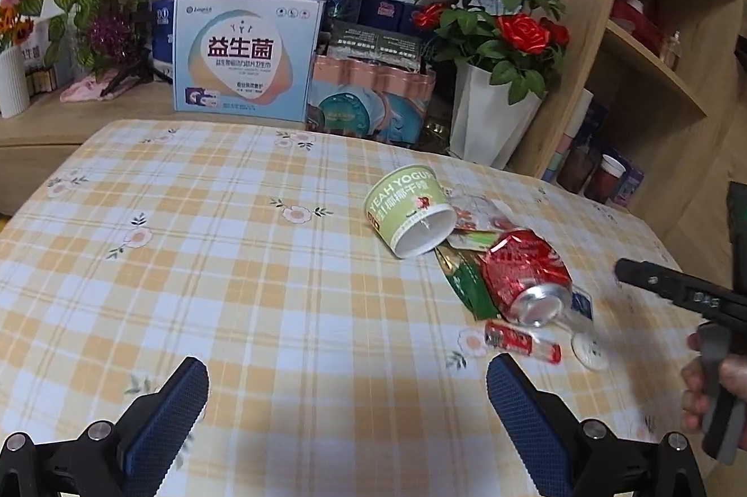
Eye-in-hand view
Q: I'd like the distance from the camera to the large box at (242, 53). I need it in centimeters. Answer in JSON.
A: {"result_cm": 52.2}
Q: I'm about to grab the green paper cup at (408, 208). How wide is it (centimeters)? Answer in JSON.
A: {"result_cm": 7.2}
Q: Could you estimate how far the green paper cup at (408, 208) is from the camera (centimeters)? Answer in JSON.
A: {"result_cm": 30.0}
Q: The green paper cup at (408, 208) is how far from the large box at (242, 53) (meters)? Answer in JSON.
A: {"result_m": 0.458}
